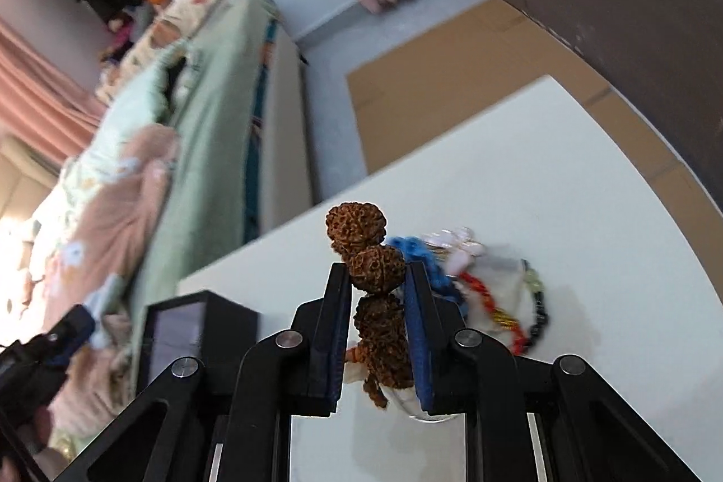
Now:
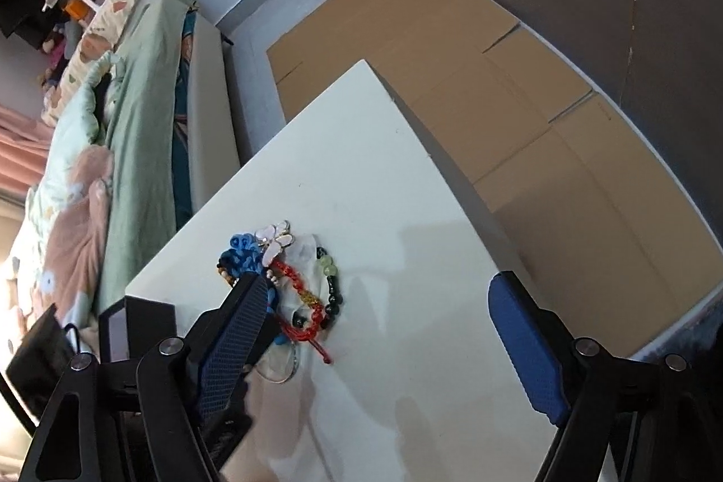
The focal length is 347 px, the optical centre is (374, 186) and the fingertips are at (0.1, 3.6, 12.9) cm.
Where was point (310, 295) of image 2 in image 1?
[505, 315]
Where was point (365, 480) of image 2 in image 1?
out of view
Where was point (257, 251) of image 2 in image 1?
[434, 258]
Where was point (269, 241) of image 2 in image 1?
[453, 248]
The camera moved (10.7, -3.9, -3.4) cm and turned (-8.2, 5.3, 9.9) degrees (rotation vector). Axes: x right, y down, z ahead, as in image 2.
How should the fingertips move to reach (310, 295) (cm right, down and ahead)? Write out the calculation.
Match in image 1: (505, 315)
Lens distortion: too large to triangulate
Estimated depth ≈ 21.8 cm
Right of the camera ≈ -4.2 cm
Down from the camera ≈ 7.2 cm
From the fingertips = (right, down, depth) - fingertips = (-4.2, 7.2, 21.8) - (0.1, 3.6, 12.9) = (-4.3, 3.6, 8.9) cm
Would the fingertips close on that exact spot? no
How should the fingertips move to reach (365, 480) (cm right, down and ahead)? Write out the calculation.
Match in image 1: out of view, so can't triangulate
Estimated depth ≈ 15.5 cm
Right of the camera ≈ -0.5 cm
Down from the camera ≈ 18.0 cm
From the fingertips = (right, down, depth) - fingertips = (-0.5, 18.0, 15.5) - (0.1, 3.6, 12.9) = (-0.6, 14.4, 2.6) cm
Would the fingertips close on that exact spot? no
